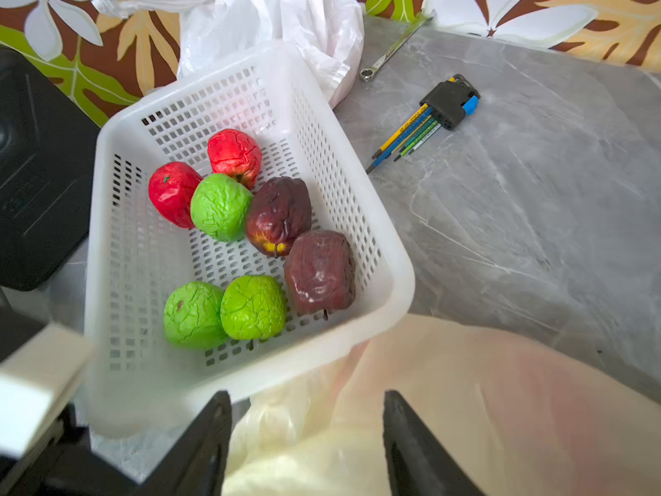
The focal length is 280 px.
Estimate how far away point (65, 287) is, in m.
0.40
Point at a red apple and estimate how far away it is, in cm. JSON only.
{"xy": [174, 180], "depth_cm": 32.7}
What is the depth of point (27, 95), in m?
0.31
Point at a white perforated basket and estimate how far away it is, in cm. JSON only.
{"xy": [150, 381], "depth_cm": 24.3}
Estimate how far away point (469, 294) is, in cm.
27.8
